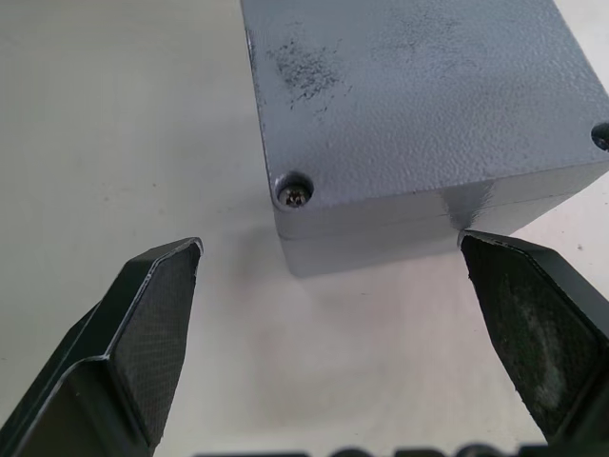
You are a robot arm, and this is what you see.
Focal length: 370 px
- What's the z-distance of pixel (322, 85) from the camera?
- about 0.087 m
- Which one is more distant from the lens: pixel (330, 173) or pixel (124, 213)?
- pixel (124, 213)
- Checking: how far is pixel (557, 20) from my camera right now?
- about 0.090 m
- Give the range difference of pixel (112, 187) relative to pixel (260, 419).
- about 0.031 m
